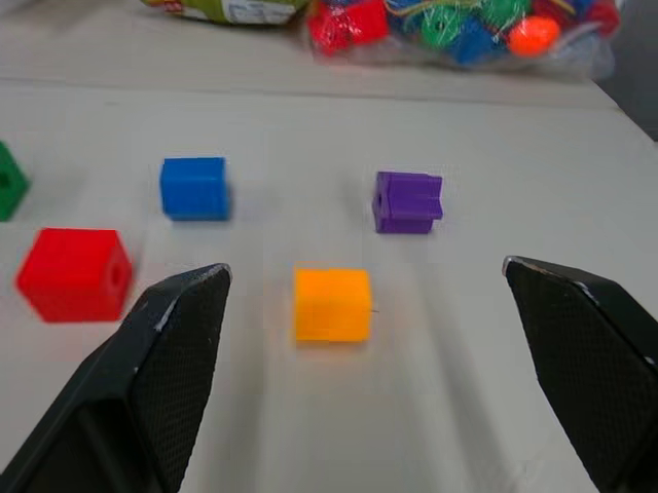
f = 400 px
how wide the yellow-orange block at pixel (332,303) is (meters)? About 0.031 meters.
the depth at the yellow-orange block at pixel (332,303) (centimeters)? 16.0 centimeters from the camera.
